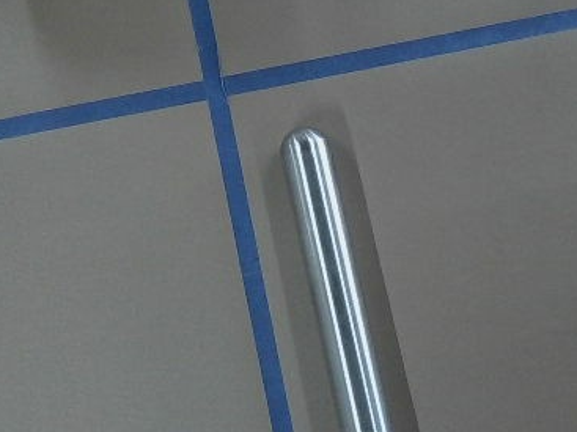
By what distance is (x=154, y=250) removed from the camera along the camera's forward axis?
14.30 inches

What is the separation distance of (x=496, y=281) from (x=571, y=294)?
3.8cm

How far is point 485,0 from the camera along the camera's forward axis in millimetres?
353

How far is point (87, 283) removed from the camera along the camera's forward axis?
0.36 m

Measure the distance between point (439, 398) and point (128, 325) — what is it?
0.16 m

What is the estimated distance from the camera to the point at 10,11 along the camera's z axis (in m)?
0.36

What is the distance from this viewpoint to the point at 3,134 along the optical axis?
365 mm

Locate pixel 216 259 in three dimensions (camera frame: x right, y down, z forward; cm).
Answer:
(-3.5, 2.1, 36.2)

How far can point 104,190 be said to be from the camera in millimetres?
364

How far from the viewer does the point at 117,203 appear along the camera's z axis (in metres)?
0.36

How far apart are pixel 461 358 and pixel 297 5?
0.19m

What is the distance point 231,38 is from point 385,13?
0.252ft

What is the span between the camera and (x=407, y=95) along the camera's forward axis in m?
0.36

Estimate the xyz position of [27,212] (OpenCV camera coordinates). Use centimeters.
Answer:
(-12.6, -0.2, 36.5)

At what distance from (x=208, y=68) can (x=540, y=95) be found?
16.4 centimetres

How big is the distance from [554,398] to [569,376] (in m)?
0.01

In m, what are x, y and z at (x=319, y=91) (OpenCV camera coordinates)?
(0.015, -0.061, 0.358)

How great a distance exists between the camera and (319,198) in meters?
0.35
